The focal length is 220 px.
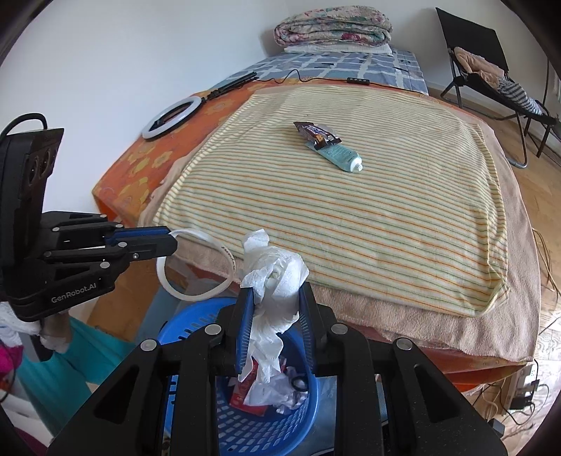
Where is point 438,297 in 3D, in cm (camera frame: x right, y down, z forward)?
(16.2, 6.4, 16.3)

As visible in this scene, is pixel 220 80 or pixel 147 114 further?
pixel 220 80

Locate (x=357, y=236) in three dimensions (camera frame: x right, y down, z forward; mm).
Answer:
(89, 4, 225)

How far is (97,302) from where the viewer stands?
666 mm

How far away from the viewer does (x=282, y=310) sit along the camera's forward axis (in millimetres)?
112

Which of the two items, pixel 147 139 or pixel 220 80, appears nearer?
pixel 147 139

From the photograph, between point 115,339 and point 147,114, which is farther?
point 147,114

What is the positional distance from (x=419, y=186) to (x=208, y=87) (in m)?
1.082

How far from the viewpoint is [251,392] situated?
32.5 cm

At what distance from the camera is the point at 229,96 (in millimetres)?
613

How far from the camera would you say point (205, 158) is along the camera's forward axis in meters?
0.378

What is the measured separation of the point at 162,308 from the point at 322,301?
575 mm

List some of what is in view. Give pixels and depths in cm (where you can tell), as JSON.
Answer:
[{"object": "band", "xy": [196, 291]}, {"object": "ring light", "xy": [174, 117]}, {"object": "basket", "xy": [309, 407], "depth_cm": 18.4}, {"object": "crumpled white tissue", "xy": [274, 274], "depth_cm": 10.6}, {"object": "black folding chair", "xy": [472, 40]}]

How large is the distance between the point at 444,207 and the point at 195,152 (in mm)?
450

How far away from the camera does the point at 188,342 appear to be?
0.209ft

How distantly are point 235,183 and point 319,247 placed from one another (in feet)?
0.535

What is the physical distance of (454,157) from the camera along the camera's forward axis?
0.827ft

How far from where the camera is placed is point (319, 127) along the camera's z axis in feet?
1.065
